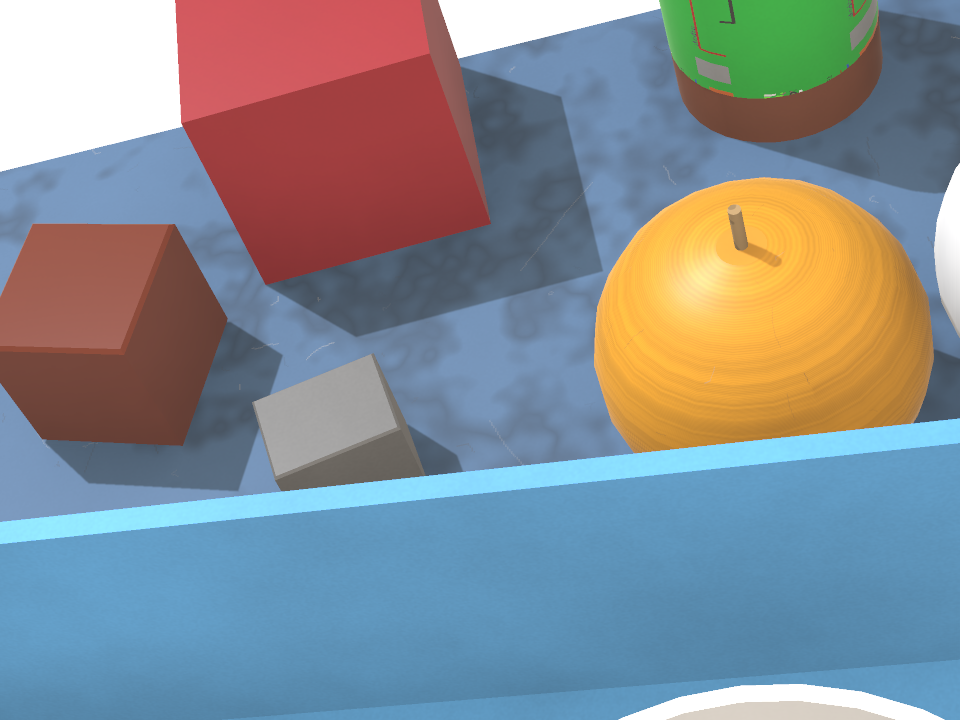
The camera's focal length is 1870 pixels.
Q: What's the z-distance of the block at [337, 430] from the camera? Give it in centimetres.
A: 38.7 centimeters from the camera.
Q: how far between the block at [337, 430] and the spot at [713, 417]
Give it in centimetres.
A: Looks like 8.5 centimeters.
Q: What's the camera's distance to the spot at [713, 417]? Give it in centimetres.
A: Its depth is about 34.3 centimeters.
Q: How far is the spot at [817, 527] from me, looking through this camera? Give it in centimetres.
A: Close to 31.4 centimeters.
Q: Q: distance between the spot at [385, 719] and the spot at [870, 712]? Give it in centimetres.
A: Somewhere around 11.0 centimeters.
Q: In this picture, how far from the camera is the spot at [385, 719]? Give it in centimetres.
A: I'd estimate 37.1 centimeters.
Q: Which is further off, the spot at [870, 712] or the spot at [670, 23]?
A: The spot at [670, 23] is further away.
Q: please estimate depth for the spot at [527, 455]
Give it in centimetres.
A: The depth is 40.5 centimeters.
